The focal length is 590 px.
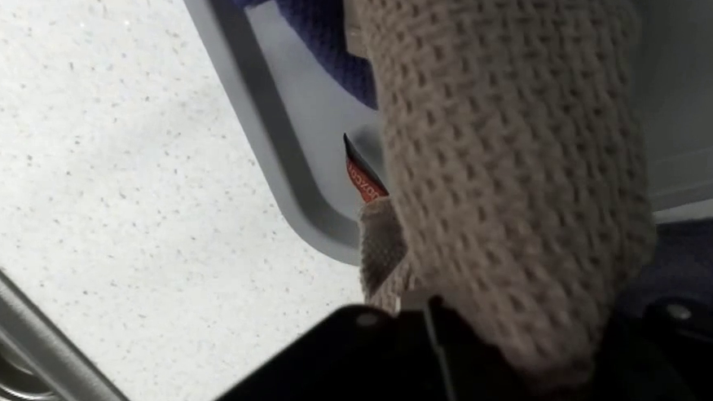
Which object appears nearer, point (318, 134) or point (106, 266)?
point (318, 134)

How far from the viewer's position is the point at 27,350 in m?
0.417

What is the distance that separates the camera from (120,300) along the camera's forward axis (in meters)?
0.389

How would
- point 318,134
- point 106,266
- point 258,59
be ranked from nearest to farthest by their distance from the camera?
point 258,59 < point 318,134 < point 106,266

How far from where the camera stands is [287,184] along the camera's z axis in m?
0.318

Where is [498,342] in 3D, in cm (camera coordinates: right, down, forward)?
(2.6, 2.6, 10.9)

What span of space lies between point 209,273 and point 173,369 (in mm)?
94

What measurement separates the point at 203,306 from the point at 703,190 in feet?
0.981

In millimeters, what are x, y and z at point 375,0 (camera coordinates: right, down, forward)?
(4, -45, 134)

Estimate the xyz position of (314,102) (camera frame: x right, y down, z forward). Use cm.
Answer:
(-2.1, -5.0, 30.5)

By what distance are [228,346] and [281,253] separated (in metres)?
0.090

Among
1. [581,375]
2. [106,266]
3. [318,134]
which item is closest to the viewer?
[581,375]

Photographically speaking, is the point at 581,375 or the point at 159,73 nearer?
the point at 581,375

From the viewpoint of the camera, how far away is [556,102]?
0.379 feet

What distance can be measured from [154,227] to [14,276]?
106 mm

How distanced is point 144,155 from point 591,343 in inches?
11.08

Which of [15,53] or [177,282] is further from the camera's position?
[177,282]

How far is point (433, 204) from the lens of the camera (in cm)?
11.9

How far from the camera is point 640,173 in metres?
0.118

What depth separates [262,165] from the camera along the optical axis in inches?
12.34

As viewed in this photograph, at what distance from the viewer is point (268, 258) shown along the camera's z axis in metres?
0.363

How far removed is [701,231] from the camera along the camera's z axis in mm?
317

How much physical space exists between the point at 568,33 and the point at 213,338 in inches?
13.28
